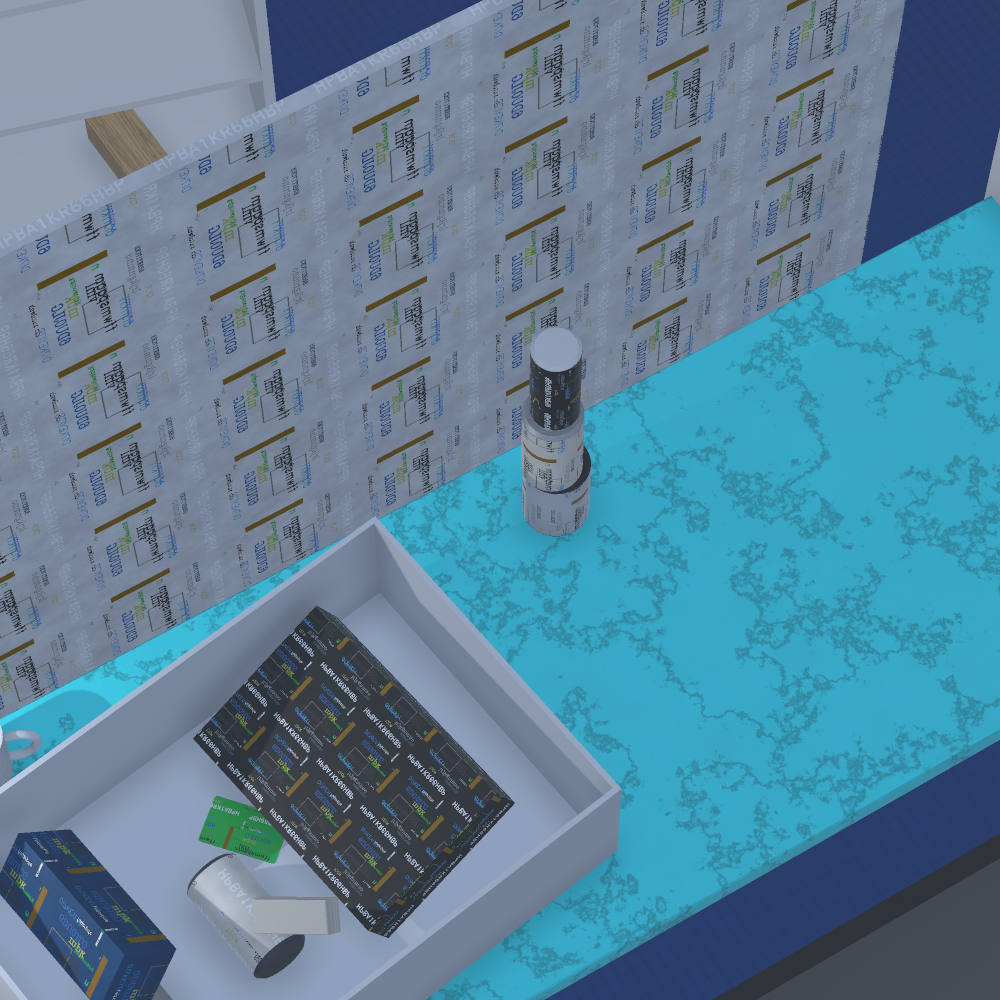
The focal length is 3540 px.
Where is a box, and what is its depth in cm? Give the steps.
Pixel: (353, 772)
Edge pixels: (255, 672), (448, 873)
Span in the image = sqrt((448 - 255)^2 + (873 - 672)^2) = 279 px
True span: about 30.1 cm
Depth = focal length * true span / span in the image = 3540 * 30.1 / 279 = 381.9 cm
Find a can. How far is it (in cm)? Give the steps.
Pixel: (551, 452)
Edge pixels: (521, 442), (582, 445)
Span in the image = sqrt((582 - 521)^2 + (445 - 442)^2) = 61 px
True span: about 6.4 cm
Depth = focal length * true span / span in the image = 3540 * 6.4 / 61 = 371.4 cm
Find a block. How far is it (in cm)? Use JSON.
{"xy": [296, 915], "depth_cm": 355.5}
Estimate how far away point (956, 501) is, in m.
3.91
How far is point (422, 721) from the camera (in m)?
3.63
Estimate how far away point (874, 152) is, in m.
4.37
